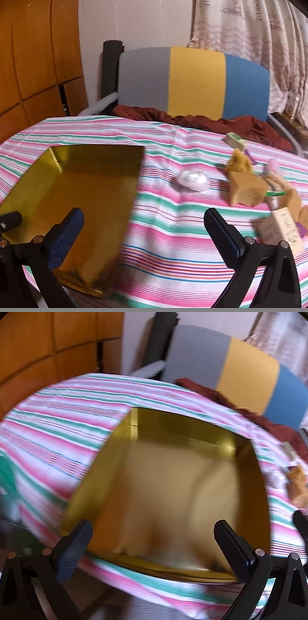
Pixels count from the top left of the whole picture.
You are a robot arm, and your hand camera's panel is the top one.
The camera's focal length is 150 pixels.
How far is the shallow rectangular gold-coloured metal tray @ (90, 189) beyond point (156, 289) as seen from the camera, in metres? Round it. Just the number.
=> 0.14
Using depth, how far is point (156, 289) from the shallow rectangular gold-coloured metal tray @ (90, 189), in metres? Round it. Just the number.
=> 0.22
Need to know the nearer one: point (242, 141) or point (146, 76).
=> point (242, 141)
in the picture how much farther away point (184, 105) is than point (101, 146)
(Unit: metres) Round it. Just the number.
=> 0.62
Please compare point (186, 127) and point (121, 178) and say which is nearer to the camera.
=> point (121, 178)
For the log: distance between point (101, 146) and point (184, 105), in metres? Round it. Just the number.
=> 0.76
